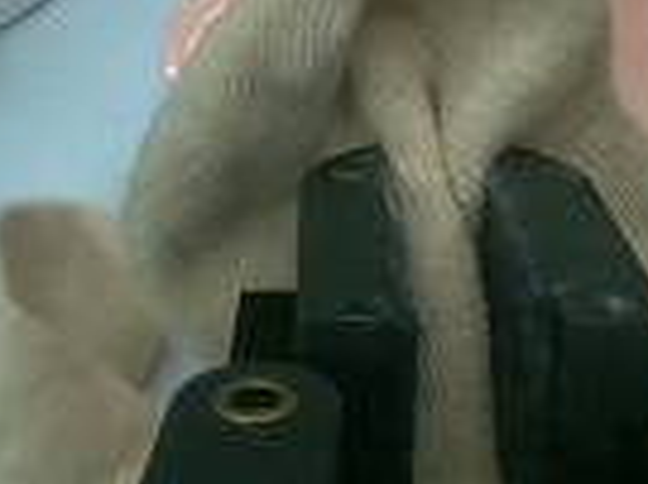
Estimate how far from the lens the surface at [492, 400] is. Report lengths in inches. 3.9 in
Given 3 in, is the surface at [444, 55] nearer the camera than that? no
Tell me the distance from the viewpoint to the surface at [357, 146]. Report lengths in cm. 12.0 cm
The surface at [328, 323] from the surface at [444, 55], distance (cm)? 5.3 cm
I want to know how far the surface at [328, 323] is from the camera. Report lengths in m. 0.079 m
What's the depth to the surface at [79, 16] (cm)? 31.3 cm
